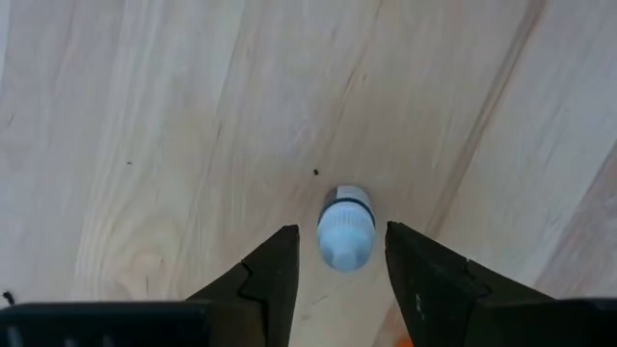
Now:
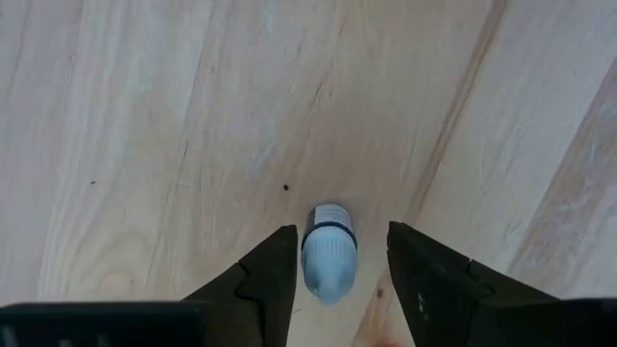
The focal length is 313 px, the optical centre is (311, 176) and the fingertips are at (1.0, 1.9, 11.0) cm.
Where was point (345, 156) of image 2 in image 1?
[377, 142]
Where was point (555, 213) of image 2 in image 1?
[600, 207]
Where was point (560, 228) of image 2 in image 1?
[605, 224]
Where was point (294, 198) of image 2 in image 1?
[324, 182]
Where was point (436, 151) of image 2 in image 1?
[471, 140]
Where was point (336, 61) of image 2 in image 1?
[371, 44]
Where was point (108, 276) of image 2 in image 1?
[140, 255]
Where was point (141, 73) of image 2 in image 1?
[178, 55]
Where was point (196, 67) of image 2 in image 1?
[231, 51]
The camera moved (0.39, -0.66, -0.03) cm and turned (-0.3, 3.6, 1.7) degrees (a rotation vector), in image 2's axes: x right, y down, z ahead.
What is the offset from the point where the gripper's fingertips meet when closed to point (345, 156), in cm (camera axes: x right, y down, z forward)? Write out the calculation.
In image 1: (377, 142)
Lens distortion: small
Without the rotation = (377, 142) rotated by (0.3, -3.6, -1.7) degrees = (356, 139)
Disparity in y = 139 - 156 = -17 px
Pixels from centre = 139 - 176 = -37 px
Depth = (focal length * move down - pixels from centre * move ahead) / disparity = (313 * (-0.66) - (-37) * (-0.03)) / (-17) = (-206.58 - 1.11) / (-17) = -207.69 / (-17) = 12.2 cm
Right of the camera = (x - centre x) * depth / focal length = (345 - 311) * 12.2 / 313 = 1.3 cm
Down from the camera = (y - centre y) * depth / focal length = (156 - 176) * 12.2 / 313 = -0.8 cm
Offset = (right, down, depth) - fingertips = (1.3, -0.8, 12.2) - (1.0, 1.9, 11.0) = (0.3, -2.7, 1.2) cm
Between the fingers? no
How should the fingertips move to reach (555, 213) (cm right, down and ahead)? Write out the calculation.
In image 1: (600, 207)
Lens distortion: small
Without the rotation = (600, 207) rotated by (0.3, -3.6, -1.7) degrees = (566, 196)
Disparity in y = 196 - 213 = -17 px
Pixels from centre = 196 - 176 = 20 px
Depth = (focal length * move down - pixels from centre * move ahead) / disparity = (313 * (-0.66) - 20 * (-0.03)) / (-17) = (-206.58 - (-0.6)) / (-17) = -205.98 / (-17) = 12.1 cm
Right of the camera: about 9.6 cm
Down from the camera: about 1.4 cm
Offset = (right, down, depth) - fingertips = (9.6, 1.4, 12.1) - (1.0, 1.9, 11.0) = (8.6, -0.5, 1.1) cm
Between the fingers? no
